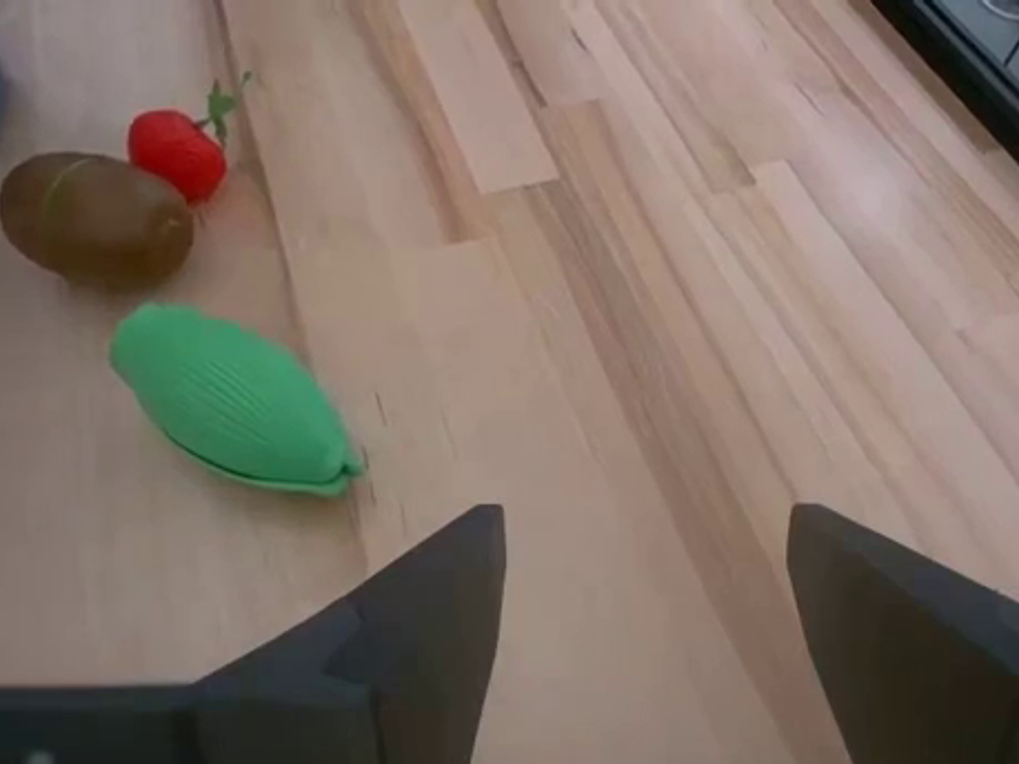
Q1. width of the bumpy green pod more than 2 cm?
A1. yep

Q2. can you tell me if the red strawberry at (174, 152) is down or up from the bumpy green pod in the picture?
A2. up

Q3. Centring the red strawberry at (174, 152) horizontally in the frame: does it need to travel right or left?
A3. right

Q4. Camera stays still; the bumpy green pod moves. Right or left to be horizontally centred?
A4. right

